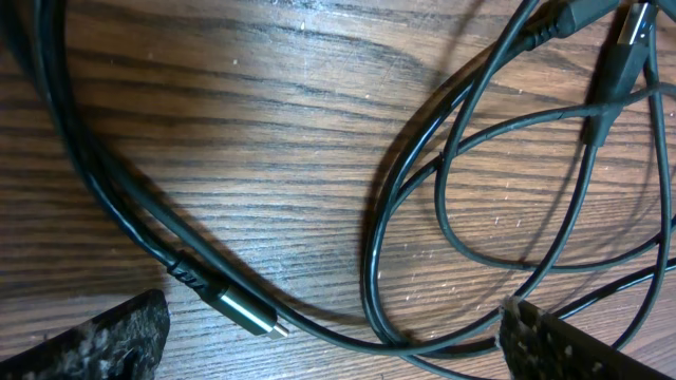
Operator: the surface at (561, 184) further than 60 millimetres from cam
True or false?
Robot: true
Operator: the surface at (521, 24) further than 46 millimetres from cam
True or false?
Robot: true
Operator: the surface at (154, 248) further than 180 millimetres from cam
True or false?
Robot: false
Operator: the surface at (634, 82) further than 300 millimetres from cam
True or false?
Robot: false
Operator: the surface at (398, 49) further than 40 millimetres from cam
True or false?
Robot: true
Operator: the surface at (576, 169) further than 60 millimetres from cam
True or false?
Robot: true
